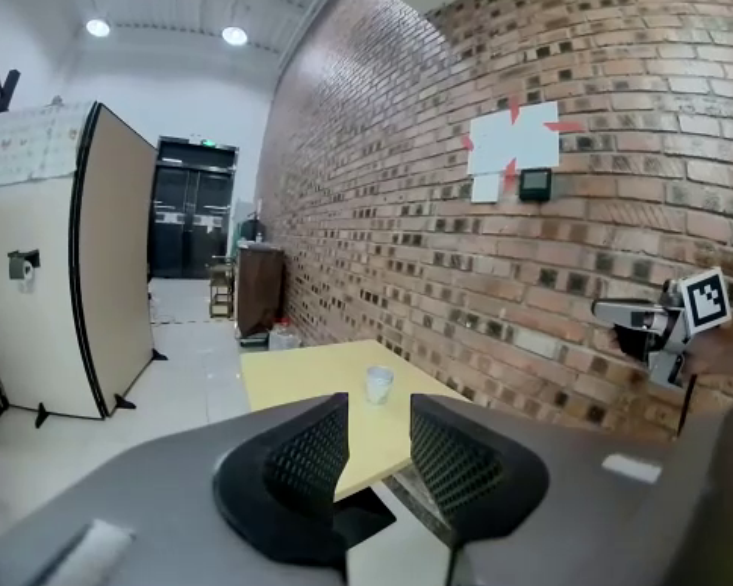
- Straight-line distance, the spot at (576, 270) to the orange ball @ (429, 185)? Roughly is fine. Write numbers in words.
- not in frame
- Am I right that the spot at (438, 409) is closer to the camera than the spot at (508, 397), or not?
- yes
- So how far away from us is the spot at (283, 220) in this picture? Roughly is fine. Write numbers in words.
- two thousand five hundred fifteen millimetres
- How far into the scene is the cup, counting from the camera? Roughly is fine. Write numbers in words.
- five hundred ninety-two millimetres
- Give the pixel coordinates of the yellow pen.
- can't see any yellow pen
